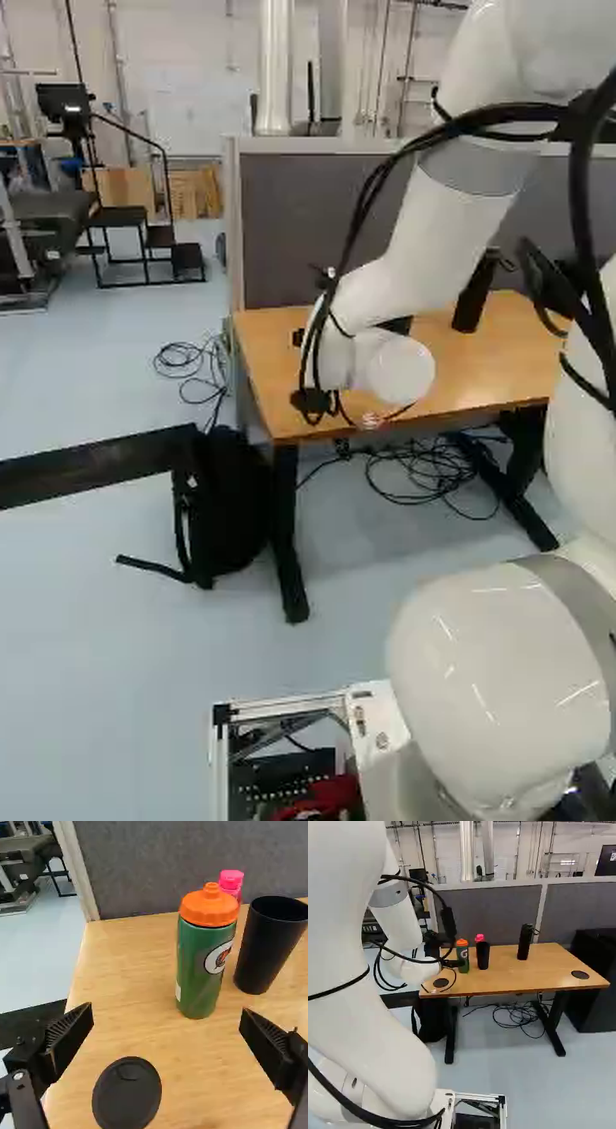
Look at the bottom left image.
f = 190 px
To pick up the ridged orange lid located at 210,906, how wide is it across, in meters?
0.066 m.
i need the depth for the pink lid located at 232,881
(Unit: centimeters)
38.1 cm.
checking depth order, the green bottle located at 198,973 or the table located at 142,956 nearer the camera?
The green bottle.
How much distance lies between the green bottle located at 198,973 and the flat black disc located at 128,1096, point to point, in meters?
0.191 m.
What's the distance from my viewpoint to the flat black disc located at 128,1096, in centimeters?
25.1 cm.
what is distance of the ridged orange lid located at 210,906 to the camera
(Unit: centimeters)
20.7 cm.
